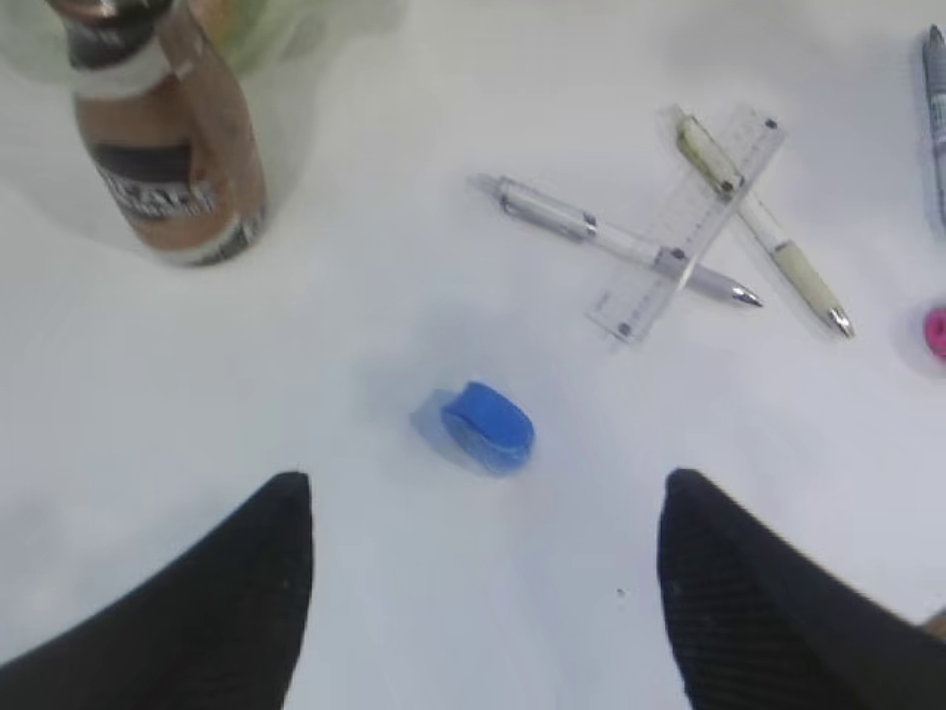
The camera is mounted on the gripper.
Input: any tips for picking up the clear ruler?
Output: Slide it off the pens or lift it gently by one edge, since it's thin and rests across them.
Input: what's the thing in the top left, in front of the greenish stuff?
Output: a brown bottle with a dark label
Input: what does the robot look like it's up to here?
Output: It seems to be lining up its open gripper to grab the small blue object on the white table.
Input: how far from the spot at [488, 426] are the gripper tips right now
Reply in plain English.
Output: Looks like 15.3 cm.
